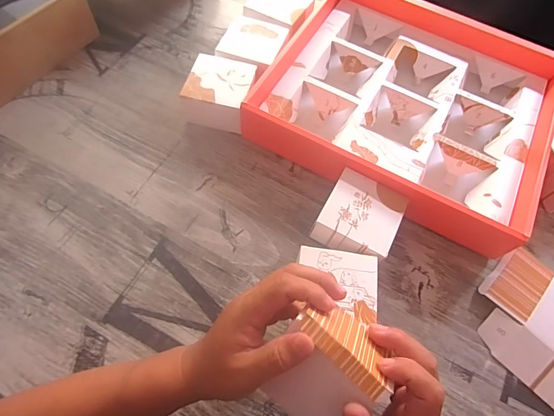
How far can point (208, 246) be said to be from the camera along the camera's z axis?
44.9 cm

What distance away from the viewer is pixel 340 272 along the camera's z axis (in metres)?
0.394

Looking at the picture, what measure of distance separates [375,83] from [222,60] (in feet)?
0.740

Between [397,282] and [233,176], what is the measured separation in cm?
24.9

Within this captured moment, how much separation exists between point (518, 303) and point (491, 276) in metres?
0.040

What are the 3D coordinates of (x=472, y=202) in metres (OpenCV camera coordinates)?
(0.255, -0.007, 0.478)

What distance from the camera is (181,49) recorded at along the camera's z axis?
1.966 feet

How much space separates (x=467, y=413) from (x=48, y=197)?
0.551 meters

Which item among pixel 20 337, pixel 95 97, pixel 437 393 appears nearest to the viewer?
pixel 437 393

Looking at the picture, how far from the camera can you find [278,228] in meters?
0.468

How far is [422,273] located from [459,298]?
0.050 m

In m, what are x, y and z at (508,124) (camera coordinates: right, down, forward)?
(0.332, -0.120, 0.526)

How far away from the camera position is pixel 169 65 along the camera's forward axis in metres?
0.580

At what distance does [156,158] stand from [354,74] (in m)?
0.331

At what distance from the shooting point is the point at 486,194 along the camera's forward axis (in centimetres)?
46.6

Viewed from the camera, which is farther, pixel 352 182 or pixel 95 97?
pixel 95 97

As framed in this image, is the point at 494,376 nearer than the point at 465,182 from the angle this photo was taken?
Yes

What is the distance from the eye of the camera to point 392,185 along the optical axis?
0.442 meters

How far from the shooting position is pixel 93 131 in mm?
512

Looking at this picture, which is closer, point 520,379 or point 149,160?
point 520,379

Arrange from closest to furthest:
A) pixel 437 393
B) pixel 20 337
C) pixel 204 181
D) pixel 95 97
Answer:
pixel 437 393 → pixel 20 337 → pixel 204 181 → pixel 95 97

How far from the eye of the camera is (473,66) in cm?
58.2

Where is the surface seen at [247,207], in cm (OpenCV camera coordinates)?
(-3.9, 0.0, 47.7)
